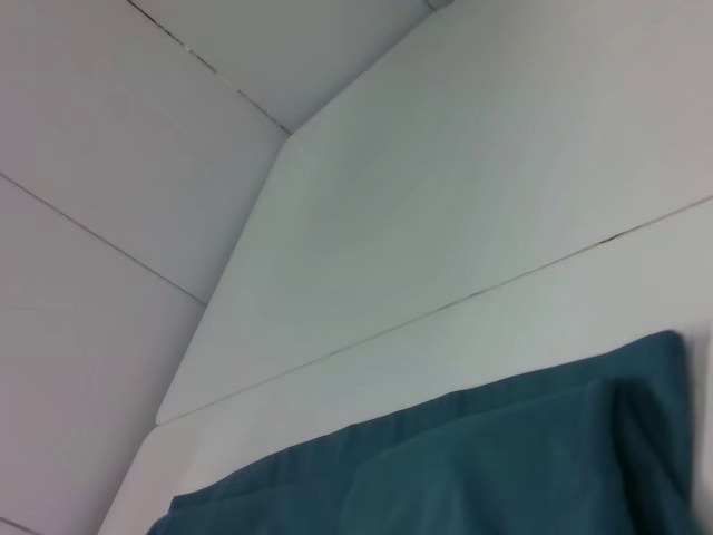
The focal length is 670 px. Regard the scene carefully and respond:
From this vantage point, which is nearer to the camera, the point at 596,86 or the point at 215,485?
the point at 596,86

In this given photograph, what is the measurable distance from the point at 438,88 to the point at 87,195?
0.526m

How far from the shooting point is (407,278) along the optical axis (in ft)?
1.938

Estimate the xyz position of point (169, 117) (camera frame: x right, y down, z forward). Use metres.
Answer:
(-0.306, -0.243, 1.077)

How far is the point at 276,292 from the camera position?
2.716 feet

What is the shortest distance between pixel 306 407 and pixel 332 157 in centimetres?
45.4

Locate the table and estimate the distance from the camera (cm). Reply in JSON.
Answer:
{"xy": [368, 223], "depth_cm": 72.5}

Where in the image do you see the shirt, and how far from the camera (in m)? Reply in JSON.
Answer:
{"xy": [490, 457], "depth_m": 0.380}

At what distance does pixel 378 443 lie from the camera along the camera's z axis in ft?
1.587

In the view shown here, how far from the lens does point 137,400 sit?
95.3 centimetres

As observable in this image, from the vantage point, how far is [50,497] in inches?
33.52

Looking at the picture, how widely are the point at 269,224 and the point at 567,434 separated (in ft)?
2.382

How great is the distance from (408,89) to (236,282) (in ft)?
1.205

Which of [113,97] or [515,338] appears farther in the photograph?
[113,97]

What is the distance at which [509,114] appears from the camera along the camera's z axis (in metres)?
0.616

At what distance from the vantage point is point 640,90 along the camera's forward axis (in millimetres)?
481

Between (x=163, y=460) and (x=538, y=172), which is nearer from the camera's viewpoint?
(x=538, y=172)

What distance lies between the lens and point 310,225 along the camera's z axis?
0.871m

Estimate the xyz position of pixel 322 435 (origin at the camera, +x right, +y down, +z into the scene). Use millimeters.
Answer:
(-33, 134, 550)
